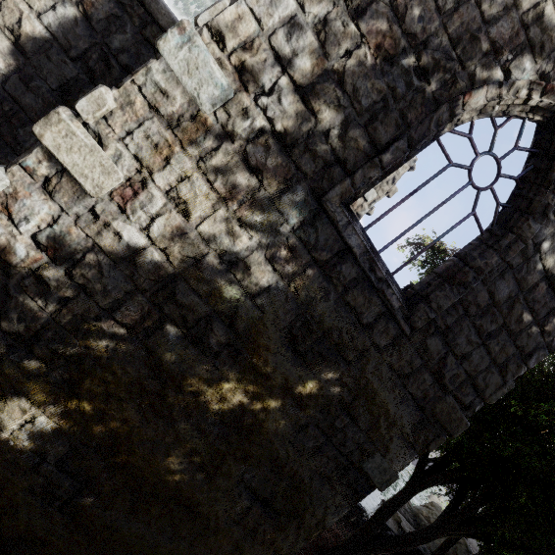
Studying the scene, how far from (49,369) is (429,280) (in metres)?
4.52

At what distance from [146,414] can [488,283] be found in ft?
14.9

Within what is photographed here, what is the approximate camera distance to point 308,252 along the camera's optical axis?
3.51 metres

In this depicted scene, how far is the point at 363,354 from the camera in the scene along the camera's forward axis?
4.02 meters

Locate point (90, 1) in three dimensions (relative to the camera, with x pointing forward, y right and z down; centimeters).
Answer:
(355, -214, -318)

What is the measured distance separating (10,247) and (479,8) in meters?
5.22

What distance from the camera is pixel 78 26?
141 inches

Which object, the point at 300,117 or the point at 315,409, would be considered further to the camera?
the point at 315,409

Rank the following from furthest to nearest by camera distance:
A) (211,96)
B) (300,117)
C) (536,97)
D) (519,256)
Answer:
(519,256), (536,97), (300,117), (211,96)

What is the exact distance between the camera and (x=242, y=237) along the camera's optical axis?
3331mm

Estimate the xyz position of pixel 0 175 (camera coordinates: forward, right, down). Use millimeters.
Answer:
(2759, -2410, -899)

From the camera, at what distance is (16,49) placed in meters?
3.55

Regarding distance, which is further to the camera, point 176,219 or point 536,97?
point 536,97

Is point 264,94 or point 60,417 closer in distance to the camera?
point 264,94

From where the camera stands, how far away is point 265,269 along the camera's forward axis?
3.47m

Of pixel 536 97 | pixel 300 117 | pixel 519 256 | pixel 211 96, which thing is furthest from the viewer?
pixel 519 256

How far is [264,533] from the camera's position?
451 centimetres

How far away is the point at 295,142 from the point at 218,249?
1362mm

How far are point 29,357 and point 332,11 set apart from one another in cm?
453

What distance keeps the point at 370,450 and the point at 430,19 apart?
17.2ft

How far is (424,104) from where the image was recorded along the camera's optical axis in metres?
3.29

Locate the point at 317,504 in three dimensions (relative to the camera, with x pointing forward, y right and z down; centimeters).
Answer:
(456, 57, 321)

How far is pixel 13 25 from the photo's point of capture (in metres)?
3.49
